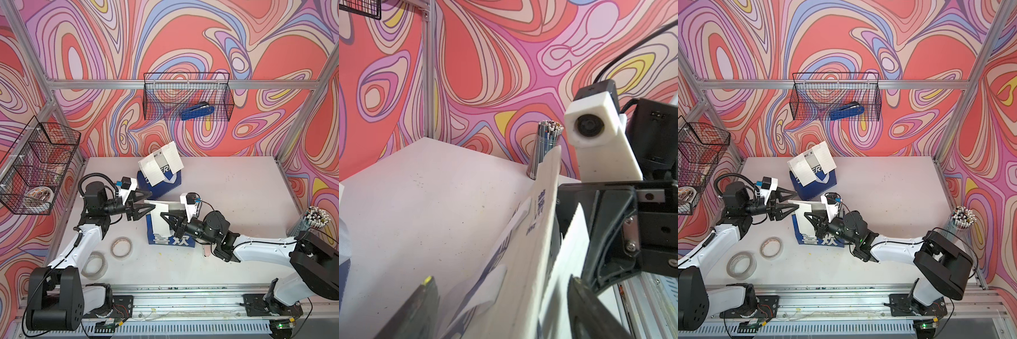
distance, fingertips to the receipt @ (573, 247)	5.1 cm
